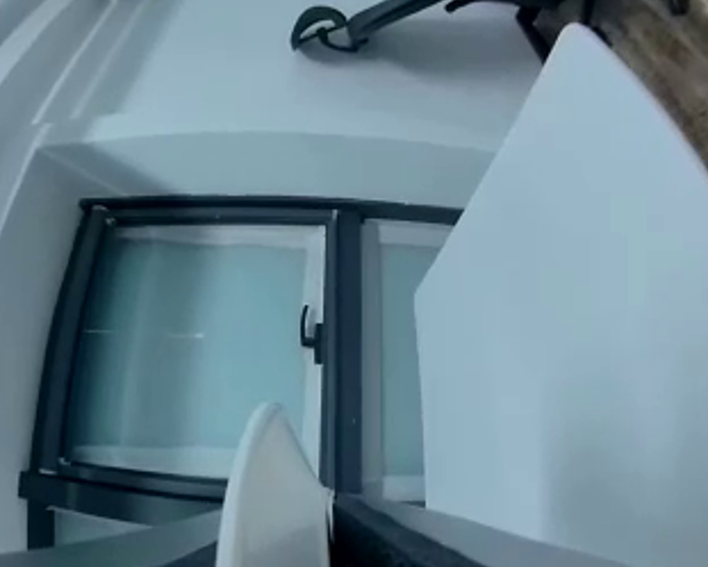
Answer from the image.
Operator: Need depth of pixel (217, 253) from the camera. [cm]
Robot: 101.4 cm
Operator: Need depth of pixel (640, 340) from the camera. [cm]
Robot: 20.9 cm
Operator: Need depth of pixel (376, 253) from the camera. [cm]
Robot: 108.6 cm
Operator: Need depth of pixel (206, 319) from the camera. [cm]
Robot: 93.0 cm
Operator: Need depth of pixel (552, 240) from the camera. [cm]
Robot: 32.5 cm
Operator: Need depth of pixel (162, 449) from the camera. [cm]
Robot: 77.2 cm
